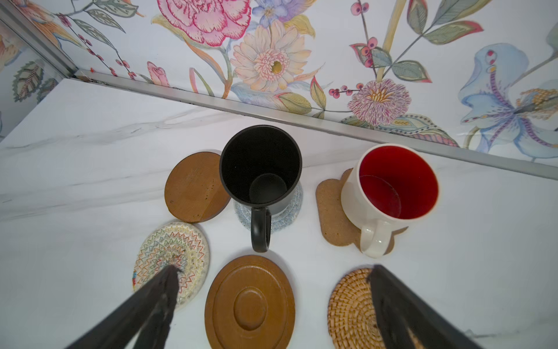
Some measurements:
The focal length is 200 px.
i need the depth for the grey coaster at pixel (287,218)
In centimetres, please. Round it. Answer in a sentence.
In this image, the depth of the grey coaster at pixel (287,218) is roughly 28 centimetres.

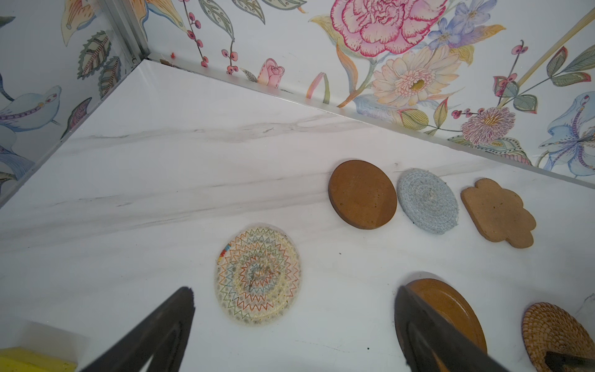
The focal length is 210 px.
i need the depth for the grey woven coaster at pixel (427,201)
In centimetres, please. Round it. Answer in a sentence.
In this image, the depth of the grey woven coaster at pixel (427,201) is roughly 34 centimetres.

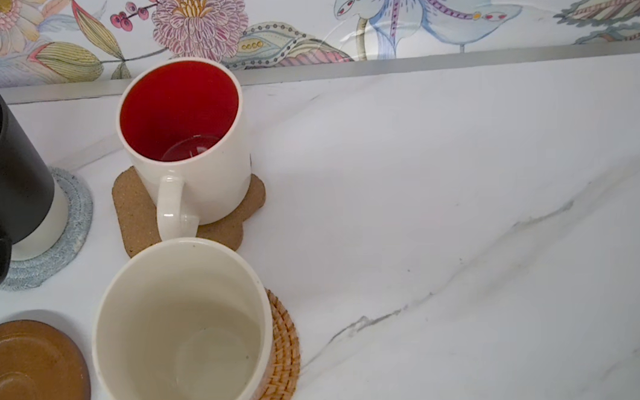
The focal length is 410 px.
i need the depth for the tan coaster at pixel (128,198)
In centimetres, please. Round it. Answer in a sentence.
In this image, the depth of the tan coaster at pixel (128,198) is roughly 31 centimetres.

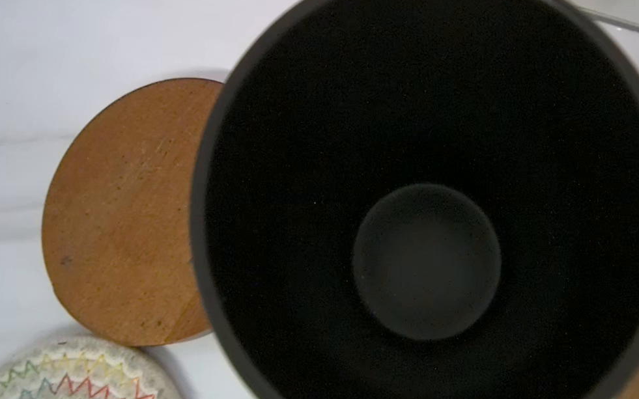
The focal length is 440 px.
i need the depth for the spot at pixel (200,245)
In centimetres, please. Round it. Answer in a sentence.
In this image, the depth of the spot at pixel (200,245) is roughly 8 centimetres.

